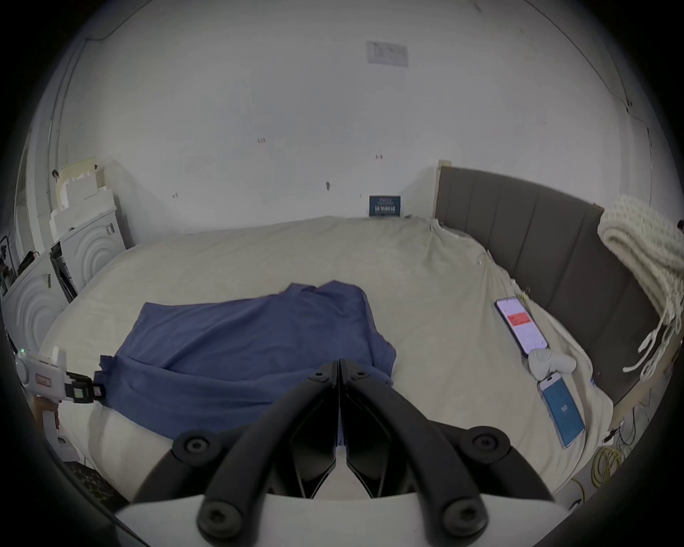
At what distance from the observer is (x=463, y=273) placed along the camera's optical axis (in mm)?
510

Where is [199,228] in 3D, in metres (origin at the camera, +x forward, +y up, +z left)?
(1.055, 0.287, 0.906)

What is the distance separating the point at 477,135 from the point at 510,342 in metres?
1.20

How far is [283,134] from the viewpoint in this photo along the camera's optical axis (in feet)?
2.77

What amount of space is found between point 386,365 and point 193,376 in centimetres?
33.5

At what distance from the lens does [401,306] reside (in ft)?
1.39

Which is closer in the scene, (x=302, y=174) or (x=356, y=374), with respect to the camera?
(x=356, y=374)

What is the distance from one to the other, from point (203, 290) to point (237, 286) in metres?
0.11

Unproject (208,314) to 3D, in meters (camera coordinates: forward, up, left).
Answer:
(0.405, -0.095, 0.317)

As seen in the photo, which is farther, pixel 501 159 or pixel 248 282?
pixel 501 159

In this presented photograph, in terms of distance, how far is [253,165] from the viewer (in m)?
0.91

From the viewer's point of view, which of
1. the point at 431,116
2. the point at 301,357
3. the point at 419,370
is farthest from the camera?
the point at 431,116

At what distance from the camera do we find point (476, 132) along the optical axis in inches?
32.65

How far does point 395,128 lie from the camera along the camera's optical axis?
85.5 cm

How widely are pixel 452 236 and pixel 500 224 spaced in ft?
0.71

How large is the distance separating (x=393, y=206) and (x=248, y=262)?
82.3 centimetres

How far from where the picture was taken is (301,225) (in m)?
0.94

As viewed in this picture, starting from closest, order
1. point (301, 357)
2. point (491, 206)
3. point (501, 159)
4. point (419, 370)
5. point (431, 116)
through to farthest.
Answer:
point (419, 370) < point (301, 357) < point (491, 206) < point (431, 116) < point (501, 159)

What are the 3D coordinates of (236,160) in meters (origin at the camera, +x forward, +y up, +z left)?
(0.887, 0.615, 0.572)

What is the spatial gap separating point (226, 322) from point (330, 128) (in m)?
0.98

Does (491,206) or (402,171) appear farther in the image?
(402,171)

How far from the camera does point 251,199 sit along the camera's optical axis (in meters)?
1.01

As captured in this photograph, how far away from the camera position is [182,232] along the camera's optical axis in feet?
3.46
